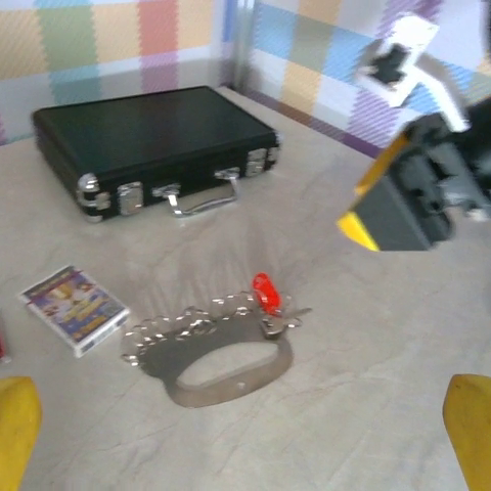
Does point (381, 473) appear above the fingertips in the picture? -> No.
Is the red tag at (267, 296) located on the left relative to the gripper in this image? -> No.
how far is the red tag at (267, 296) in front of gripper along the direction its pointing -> 11.0 inches.
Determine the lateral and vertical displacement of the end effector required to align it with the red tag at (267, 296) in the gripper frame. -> Right 1.2 inches / down 6.0 inches.
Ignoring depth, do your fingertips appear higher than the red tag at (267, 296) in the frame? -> No.
